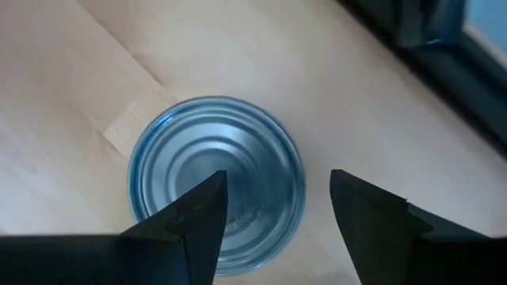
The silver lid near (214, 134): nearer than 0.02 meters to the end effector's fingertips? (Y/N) N
